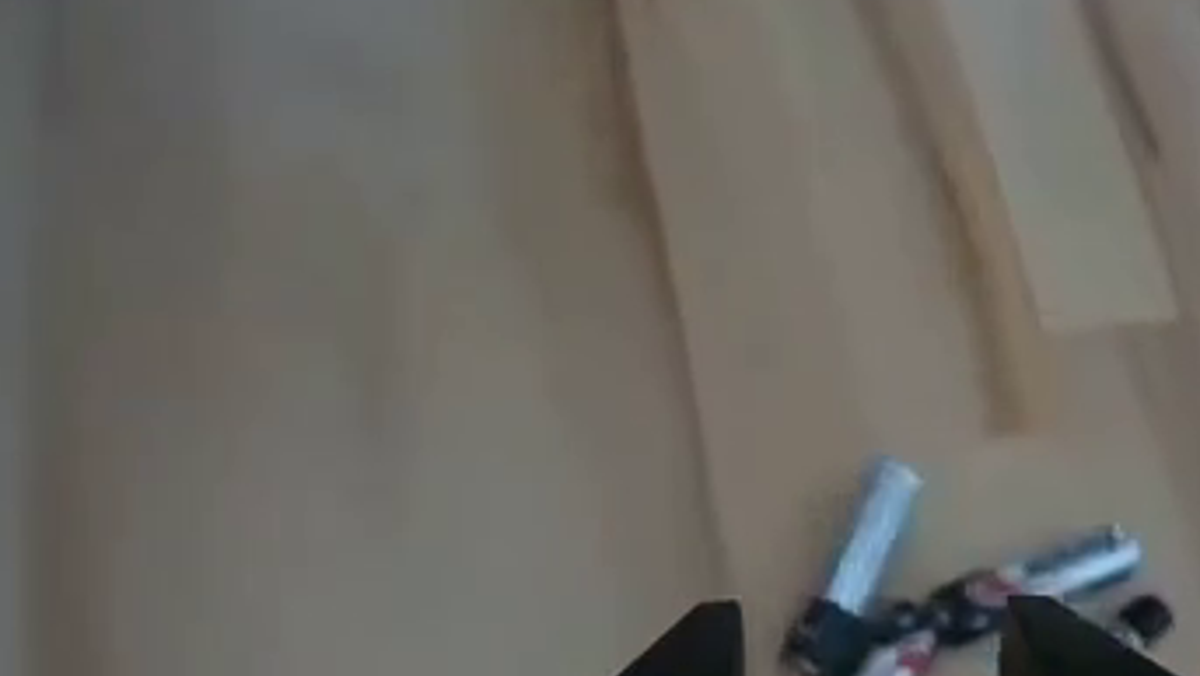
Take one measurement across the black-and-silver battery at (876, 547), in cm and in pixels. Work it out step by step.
Physical size ≈ 5.0 cm
Endpoints: (815, 673), (914, 472)
Size in pixels = √((914 - 815)² + (673 - 472)²) = 224 px
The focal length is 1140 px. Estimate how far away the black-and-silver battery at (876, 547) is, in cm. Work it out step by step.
Depth = focal length · physical size / size in pixels = 1140 · 5.0 / 224 = 25.4 cm
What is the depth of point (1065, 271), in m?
0.30
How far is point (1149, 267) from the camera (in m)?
0.30
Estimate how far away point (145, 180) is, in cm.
25.5
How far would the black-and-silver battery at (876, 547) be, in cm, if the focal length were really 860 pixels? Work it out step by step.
Depth = focal length · physical size / size in pixels = 860 · 5.0 / 224 = 19.2 cm
